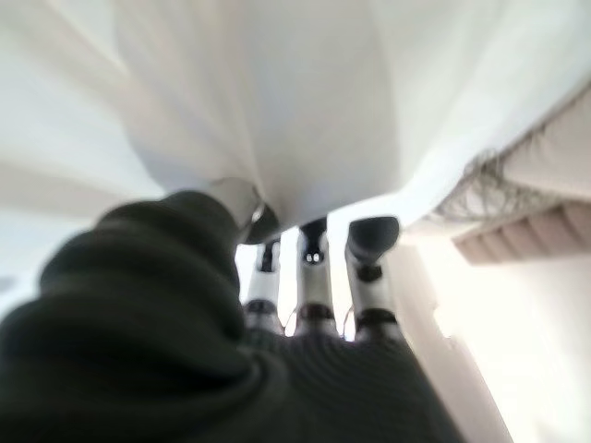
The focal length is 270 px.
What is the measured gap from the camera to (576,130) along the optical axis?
499 millimetres

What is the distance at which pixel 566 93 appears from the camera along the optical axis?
0.441 metres

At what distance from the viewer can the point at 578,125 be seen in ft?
1.611
